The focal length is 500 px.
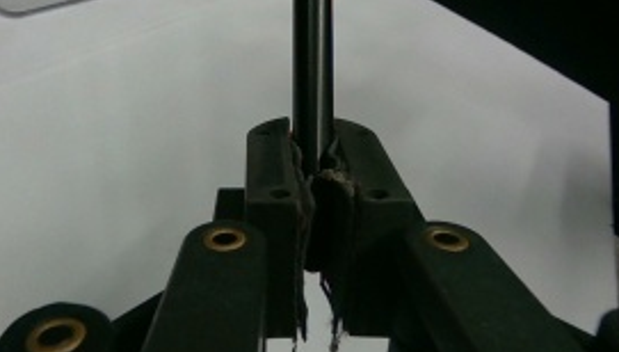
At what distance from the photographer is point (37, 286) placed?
15.3 centimetres

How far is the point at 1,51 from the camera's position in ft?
0.71

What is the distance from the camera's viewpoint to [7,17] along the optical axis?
0.775 feet

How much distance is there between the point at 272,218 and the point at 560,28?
0.64 meters

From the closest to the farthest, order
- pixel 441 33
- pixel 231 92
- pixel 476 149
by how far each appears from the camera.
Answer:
pixel 231 92 < pixel 476 149 < pixel 441 33

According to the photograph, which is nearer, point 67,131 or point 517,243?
point 67,131

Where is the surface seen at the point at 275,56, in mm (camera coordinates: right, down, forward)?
(-22, -77, 312)

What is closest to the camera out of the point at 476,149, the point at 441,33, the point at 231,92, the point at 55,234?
the point at 55,234

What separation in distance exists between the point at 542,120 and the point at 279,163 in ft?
1.17

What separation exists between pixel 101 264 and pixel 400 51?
0.954 ft

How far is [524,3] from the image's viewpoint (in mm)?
609

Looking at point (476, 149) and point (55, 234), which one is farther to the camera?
point (476, 149)

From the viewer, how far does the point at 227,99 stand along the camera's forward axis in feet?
0.86

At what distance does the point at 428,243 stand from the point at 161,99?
198 millimetres

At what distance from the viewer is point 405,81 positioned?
0.35m

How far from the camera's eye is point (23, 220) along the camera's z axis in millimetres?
166

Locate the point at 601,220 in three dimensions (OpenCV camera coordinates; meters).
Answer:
(0.178, 0.027, 0.323)

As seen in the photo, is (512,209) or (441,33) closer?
(512,209)

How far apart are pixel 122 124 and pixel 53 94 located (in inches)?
1.33

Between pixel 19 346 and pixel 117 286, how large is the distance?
0.12 m

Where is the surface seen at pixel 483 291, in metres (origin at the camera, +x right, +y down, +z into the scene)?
(0.020, 0.014, 0.062)

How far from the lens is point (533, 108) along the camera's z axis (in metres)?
0.41

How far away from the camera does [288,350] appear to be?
0.17 m
